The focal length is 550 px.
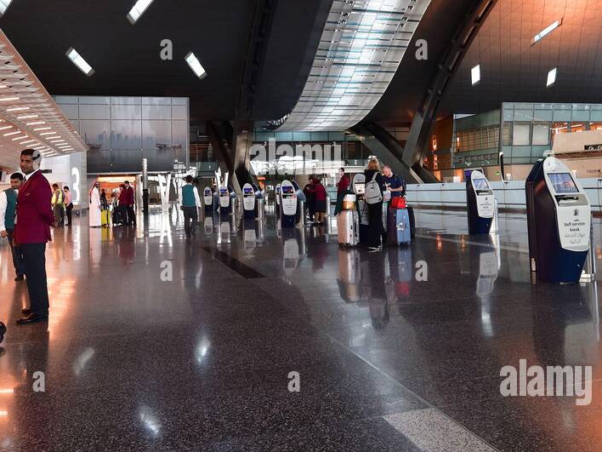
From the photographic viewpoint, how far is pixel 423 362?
13.3 feet

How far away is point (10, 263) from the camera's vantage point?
39.5 feet

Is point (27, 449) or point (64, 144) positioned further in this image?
point (64, 144)

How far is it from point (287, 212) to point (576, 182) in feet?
43.8

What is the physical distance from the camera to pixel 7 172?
1176 inches

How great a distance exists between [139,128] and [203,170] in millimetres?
16555

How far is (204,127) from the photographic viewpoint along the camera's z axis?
187 feet

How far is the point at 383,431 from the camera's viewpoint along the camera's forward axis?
2915 mm

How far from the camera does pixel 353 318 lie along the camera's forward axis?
5578mm

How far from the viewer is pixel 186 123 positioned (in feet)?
137

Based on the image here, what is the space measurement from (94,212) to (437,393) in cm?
2558

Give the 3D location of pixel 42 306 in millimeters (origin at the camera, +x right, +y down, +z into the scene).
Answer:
(-2818, 862, 6025)

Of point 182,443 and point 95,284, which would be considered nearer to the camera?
point 182,443

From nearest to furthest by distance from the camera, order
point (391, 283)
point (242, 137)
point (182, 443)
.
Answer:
point (182, 443) → point (391, 283) → point (242, 137)

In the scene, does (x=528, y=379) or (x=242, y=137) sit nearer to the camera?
(x=528, y=379)

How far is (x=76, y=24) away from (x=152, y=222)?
12.3 m

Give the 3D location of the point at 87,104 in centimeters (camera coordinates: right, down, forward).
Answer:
(-1555, -888, 3962)

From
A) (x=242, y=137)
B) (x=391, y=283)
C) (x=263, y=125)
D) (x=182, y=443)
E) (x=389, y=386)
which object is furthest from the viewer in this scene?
(x=263, y=125)

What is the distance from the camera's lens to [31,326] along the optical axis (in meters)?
5.86

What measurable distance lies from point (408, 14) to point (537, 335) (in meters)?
32.4

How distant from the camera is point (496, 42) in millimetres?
39640

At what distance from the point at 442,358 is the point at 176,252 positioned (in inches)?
395

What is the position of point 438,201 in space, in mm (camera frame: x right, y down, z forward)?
(7178, -1328, 28908)
